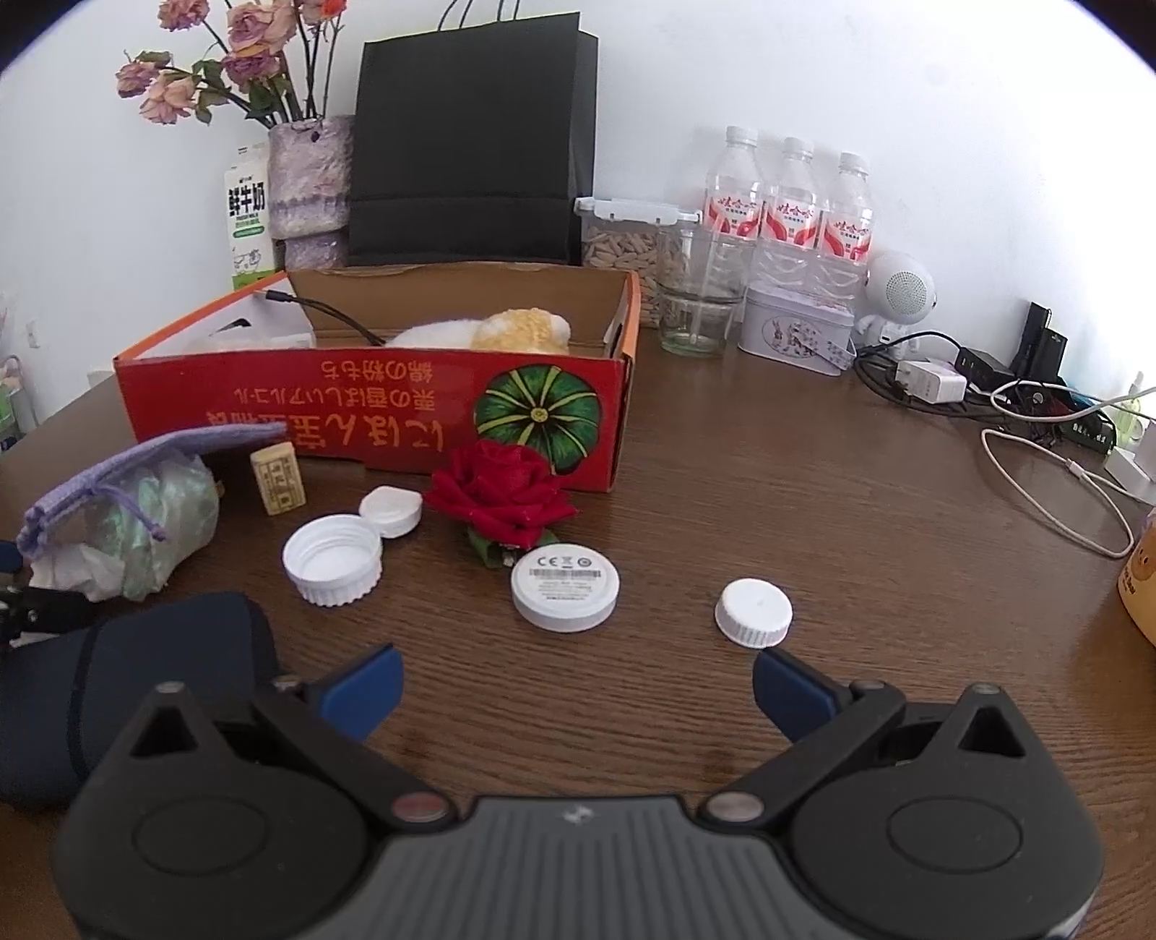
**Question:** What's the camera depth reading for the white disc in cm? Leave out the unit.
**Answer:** 20.3

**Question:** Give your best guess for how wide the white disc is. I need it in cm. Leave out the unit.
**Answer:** 4.1

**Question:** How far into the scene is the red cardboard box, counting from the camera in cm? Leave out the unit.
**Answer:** 24.8

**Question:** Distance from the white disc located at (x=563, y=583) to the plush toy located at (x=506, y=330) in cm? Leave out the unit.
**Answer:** 16.4

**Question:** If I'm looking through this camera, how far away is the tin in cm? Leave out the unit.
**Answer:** 45.3

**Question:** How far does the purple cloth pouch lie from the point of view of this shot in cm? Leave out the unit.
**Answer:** 16.3

